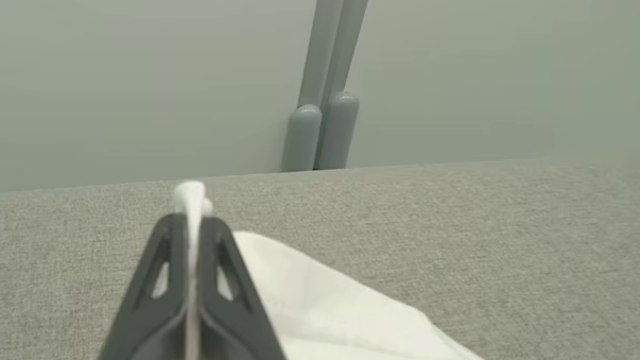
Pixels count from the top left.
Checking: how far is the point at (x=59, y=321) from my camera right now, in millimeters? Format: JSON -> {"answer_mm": 184}
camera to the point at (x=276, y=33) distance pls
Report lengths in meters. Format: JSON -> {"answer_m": 0.539}
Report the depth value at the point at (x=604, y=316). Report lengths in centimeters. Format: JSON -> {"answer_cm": 24.8}
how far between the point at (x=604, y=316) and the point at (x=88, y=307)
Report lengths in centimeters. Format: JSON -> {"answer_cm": 21.4}
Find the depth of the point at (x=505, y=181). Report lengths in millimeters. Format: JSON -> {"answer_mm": 337}
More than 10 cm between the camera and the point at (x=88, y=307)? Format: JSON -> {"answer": true}
